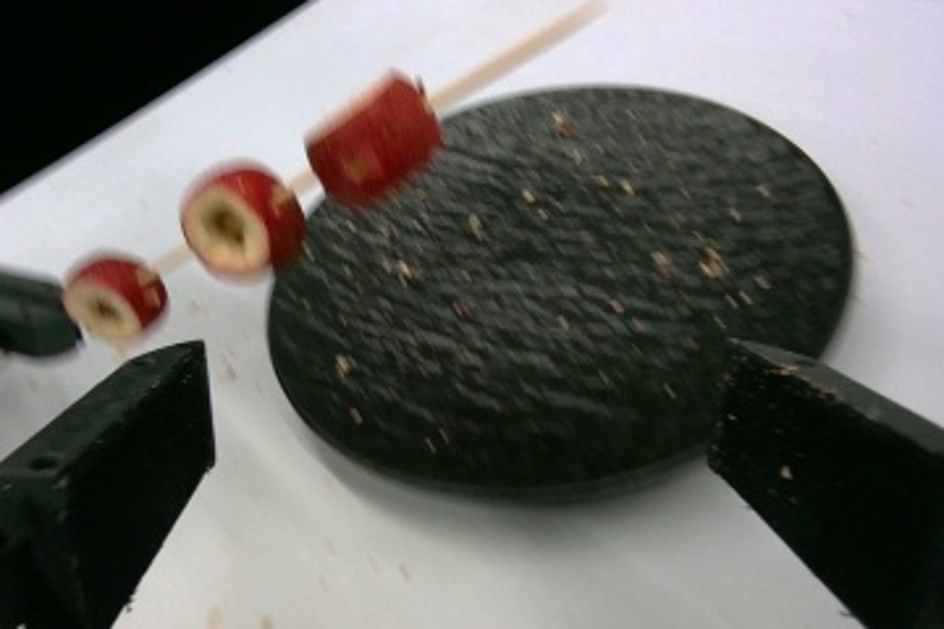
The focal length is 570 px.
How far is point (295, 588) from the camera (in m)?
0.178
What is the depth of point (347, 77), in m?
0.412
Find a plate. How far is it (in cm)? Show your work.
Position in the image: (638, 263)
Edge pixels: (284, 387), (832, 192)
Size in the image = √((832 - 284)² + (387 - 192)²) = 582 px
Physical size ≈ 19.7 cm
Distance from the camera = focal length × physical size / size in the image = 570 × 19.7 / 582 = 19.3 cm
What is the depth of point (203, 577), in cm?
19.0
